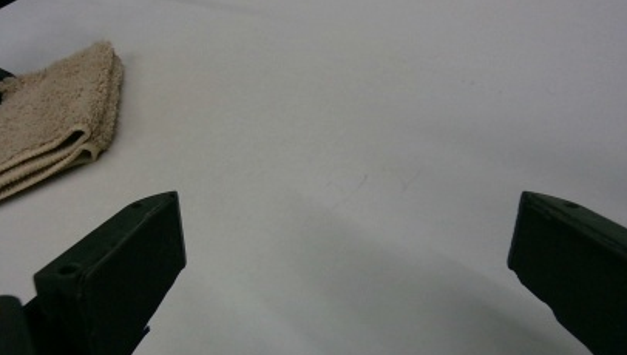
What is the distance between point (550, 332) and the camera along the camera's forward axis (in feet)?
0.339

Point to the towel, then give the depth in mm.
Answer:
[50, 118], 227 mm

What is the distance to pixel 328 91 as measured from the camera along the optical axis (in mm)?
200

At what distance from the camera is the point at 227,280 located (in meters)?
0.141

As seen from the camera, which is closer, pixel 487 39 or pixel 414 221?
pixel 414 221

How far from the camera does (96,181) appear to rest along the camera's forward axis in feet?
0.657

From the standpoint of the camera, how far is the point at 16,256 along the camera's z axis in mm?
178

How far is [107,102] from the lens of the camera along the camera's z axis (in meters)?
0.230

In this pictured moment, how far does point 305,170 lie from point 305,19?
0.489 feet

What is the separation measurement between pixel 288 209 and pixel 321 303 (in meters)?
0.047

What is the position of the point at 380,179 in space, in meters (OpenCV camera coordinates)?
(0.031, 0.001, 0.153)

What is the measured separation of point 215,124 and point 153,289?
0.145 metres

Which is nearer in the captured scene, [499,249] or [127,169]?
[499,249]

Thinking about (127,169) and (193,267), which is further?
(127,169)

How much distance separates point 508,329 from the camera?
0.107 metres

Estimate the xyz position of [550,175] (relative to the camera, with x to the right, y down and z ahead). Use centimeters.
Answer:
(9.6, -0.1, 13.5)

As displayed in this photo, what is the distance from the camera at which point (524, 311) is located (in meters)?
0.109
